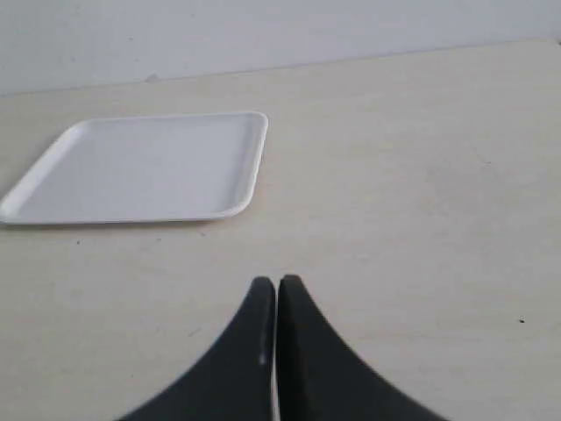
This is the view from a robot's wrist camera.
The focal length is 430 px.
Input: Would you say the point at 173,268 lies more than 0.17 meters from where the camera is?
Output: Yes
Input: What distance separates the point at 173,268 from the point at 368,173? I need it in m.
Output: About 0.204 meters
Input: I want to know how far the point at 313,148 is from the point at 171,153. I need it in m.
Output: About 0.160 meters
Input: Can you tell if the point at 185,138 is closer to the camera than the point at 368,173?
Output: No
